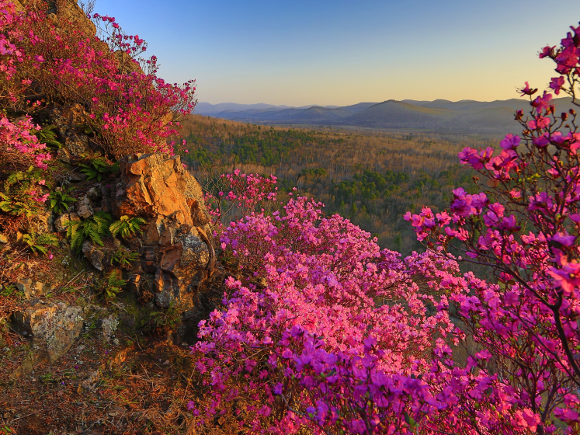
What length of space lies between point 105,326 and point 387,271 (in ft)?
17.6

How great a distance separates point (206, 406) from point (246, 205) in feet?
18.5

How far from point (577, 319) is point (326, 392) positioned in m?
2.02

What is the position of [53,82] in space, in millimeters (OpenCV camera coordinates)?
(-4603, -2633, 5663)

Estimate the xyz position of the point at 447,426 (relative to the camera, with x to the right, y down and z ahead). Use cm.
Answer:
(148, 195, 287)

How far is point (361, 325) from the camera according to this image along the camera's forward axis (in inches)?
196

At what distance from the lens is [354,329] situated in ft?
13.3

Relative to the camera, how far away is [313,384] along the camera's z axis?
7.99ft

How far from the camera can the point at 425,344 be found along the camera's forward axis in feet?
17.9

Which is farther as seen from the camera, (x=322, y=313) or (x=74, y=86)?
(x=74, y=86)

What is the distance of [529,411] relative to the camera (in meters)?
2.43

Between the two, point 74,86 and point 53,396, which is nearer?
point 53,396

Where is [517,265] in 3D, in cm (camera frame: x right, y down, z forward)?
(199, 41, 262)

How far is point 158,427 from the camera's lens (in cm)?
325

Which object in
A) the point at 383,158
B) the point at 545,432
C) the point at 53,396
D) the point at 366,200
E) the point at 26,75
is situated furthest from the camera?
the point at 383,158

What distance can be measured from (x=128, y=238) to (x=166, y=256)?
25.3 inches

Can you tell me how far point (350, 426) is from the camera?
7.66ft

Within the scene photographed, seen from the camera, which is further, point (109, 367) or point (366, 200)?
point (366, 200)

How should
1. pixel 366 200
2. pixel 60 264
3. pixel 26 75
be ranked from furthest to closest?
pixel 366 200 > pixel 26 75 > pixel 60 264

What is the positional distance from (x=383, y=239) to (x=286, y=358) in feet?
34.7

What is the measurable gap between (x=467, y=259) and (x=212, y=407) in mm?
3215

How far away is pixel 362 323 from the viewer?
5111 mm

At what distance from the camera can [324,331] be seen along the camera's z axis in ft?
11.5
